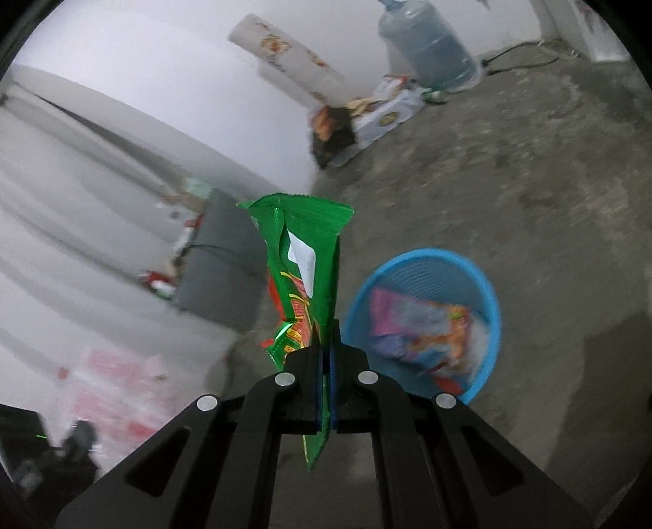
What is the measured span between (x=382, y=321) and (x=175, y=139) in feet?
3.78

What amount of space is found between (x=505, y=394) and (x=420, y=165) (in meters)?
0.68

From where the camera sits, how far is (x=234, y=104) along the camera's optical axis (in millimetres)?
985

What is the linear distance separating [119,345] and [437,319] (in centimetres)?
126.4

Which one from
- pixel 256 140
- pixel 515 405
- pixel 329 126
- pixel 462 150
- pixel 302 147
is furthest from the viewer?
pixel 302 147

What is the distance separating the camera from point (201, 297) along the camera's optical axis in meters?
0.99

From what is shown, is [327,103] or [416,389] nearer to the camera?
[416,389]

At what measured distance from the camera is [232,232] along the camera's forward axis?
3.590ft

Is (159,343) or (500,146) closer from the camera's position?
(500,146)

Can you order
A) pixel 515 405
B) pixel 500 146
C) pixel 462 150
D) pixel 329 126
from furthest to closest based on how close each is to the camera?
1. pixel 329 126
2. pixel 462 150
3. pixel 500 146
4. pixel 515 405

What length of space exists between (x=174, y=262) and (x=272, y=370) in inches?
27.04

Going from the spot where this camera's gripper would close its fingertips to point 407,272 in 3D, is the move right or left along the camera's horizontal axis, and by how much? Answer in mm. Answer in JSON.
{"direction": "right", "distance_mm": 136}

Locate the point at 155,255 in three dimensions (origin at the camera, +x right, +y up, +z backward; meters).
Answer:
(-0.864, 0.076, -1.085)

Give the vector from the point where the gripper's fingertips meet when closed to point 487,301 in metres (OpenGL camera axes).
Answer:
(0.188, 0.001, -0.111)

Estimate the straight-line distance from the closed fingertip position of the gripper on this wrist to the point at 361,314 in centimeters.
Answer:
29.2

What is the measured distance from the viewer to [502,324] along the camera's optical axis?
1.261 ft

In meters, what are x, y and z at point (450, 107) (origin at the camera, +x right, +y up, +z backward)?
(0.467, 0.596, -0.683)

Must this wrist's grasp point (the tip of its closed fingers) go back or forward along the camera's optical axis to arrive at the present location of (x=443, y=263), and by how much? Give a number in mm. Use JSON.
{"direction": "forward", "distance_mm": 204}

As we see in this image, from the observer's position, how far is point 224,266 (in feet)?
3.48

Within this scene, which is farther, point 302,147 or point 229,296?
point 302,147

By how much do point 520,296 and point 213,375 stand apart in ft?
4.39

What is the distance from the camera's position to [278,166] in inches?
45.39

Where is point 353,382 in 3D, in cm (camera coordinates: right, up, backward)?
(1.1, -3.9, -8.2)

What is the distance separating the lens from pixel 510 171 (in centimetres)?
45.6

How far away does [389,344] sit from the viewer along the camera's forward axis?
40.5 cm

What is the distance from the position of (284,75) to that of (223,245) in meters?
0.96

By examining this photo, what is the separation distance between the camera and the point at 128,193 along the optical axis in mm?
988
